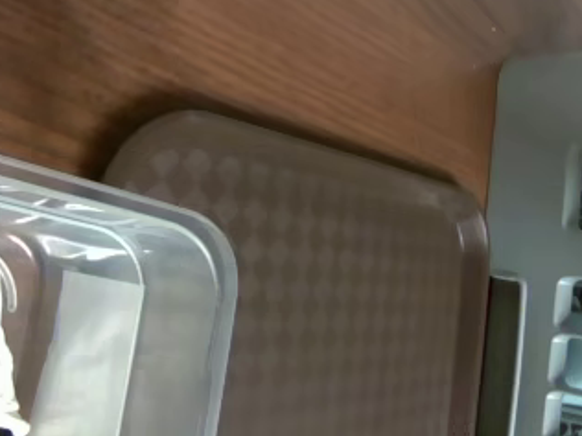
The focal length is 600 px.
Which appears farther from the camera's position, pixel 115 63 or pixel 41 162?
pixel 115 63

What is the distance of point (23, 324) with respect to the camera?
0.211m

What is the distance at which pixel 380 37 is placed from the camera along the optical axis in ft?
1.187

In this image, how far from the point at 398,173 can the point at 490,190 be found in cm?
12.3

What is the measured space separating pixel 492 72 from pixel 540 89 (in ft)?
0.129

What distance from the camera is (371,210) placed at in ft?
1.159

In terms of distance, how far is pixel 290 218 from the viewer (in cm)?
30.7

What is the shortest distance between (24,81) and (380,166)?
202mm

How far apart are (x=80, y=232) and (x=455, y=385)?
32.4 centimetres

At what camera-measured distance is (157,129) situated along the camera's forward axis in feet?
0.808

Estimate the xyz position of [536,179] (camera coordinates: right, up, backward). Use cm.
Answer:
(17.7, 2.8, -43.0)

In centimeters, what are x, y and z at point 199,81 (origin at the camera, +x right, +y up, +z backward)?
(-4.0, 6.0, -27.0)

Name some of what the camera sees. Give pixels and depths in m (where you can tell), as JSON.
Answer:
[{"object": "brown serving tray", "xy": [334, 337], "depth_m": 0.332}, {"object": "clear tub", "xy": [205, 263]}]

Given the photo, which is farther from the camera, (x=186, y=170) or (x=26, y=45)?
(x=186, y=170)

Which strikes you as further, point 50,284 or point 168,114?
point 168,114

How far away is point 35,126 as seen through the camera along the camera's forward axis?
220 millimetres

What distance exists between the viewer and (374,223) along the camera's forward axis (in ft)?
1.164

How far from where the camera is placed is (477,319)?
1.404 feet
